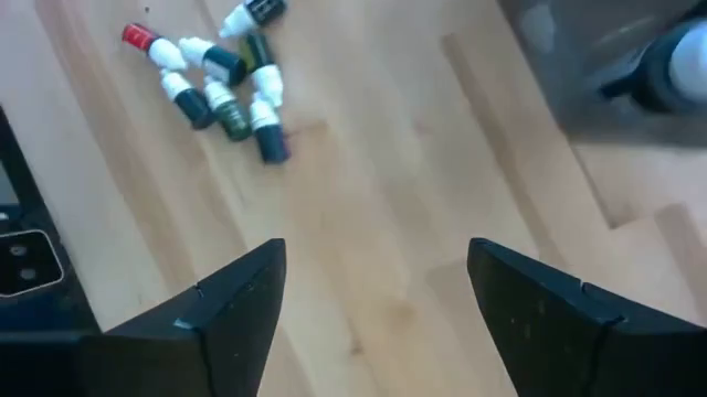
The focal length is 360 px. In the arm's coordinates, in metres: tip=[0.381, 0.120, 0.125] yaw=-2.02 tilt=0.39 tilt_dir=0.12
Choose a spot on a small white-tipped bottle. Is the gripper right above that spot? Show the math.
Small white-tipped bottle: at (251, 18)
Going straight down, the gripper lands at: (411, 220)
Error right in the image ≈ -0.104 m
Error up in the image ≈ 0.132 m
Image right, in the arm's axes = (cos(yaw), sin(yaw)) = (cos(-2.02), sin(-2.02)) = (-0.434, -0.901)
Image up, in the arm's axes = (-sin(yaw), cos(yaw)) = (0.901, -0.434)
Move = error right × image right + error up × image up = -0.104 × (-0.434, -0.901) + 0.132 × (0.901, -0.434) = (0.164, 0.036) m
Target = tip + move = (0.381, 0.120) + (0.164, 0.036) = (0.545, 0.156) m
Length of the move = √(0.164² + 0.036²) = 0.168 m
Lined up (within 0.02 m)? 0.168 ≥ 0.02, so no
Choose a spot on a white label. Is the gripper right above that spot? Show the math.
White label: at (214, 70)
Going straight down, the gripper lands at: (411, 220)
Error right in the image ≈ -0.130 m
Error up in the image ≈ 0.099 m
Image right, in the arm's axes = (cos(yaw), sin(yaw)) = (cos(-2.02), sin(-2.02)) = (-0.434, -0.901)
Image up, in the arm's axes = (-sin(yaw), cos(yaw)) = (0.901, -0.434)
Move = error right × image right + error up × image up = -0.130 × (-0.434, -0.901) + 0.099 × (0.901, -0.434) = (0.146, 0.074) m
Target = tip + move = (0.381, 0.120) + (0.146, 0.074) = (0.527, 0.194) m
Length of the move = √(0.146² + 0.074²) = 0.164 m
Lined up (within 0.02 m)? 0.164 ≥ 0.02, so no
